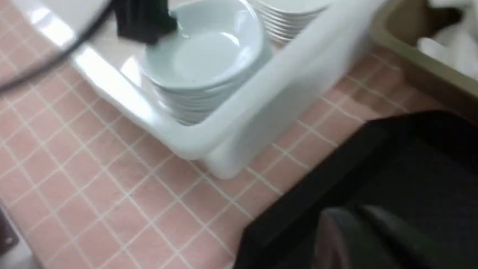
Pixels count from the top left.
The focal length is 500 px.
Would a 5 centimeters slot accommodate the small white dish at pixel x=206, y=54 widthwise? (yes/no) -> No
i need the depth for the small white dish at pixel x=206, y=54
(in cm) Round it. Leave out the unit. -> 49
